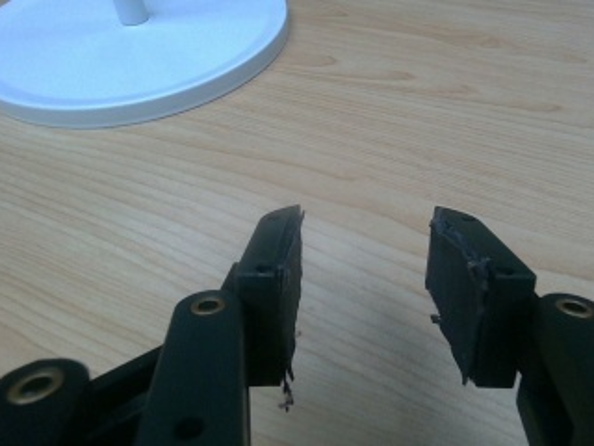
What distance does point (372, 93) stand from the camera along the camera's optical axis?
23.0 centimetres

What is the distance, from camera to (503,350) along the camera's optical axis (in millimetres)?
76

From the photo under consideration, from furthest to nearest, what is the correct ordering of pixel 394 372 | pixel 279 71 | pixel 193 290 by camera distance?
pixel 279 71
pixel 193 290
pixel 394 372

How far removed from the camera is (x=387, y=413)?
0.125 meters

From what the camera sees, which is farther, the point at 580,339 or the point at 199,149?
the point at 199,149

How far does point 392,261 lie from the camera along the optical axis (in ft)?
0.522

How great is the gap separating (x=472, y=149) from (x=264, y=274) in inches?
6.26

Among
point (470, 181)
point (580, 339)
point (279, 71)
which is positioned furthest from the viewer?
point (279, 71)

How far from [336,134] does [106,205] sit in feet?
0.379

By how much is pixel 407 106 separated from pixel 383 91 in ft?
0.062

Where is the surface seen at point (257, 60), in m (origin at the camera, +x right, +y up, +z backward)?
(-0.023, 0.098, -0.244)

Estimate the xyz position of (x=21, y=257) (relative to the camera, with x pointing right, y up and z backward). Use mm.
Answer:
(-114, -14, -174)

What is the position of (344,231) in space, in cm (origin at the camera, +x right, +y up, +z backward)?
(2.0, -0.4, -17.0)

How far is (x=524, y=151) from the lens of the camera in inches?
7.58

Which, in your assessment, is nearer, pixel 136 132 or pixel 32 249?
pixel 32 249

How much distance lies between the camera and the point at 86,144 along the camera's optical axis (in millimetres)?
217

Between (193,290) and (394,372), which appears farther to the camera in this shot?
(193,290)

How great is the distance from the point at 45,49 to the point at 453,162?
26.0 centimetres

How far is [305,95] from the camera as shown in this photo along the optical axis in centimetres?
23.2

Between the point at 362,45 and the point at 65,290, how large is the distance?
0.221 meters

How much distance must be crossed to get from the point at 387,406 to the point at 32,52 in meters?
0.289

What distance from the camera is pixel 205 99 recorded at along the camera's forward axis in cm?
23.2

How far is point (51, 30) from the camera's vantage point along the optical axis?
28.1cm
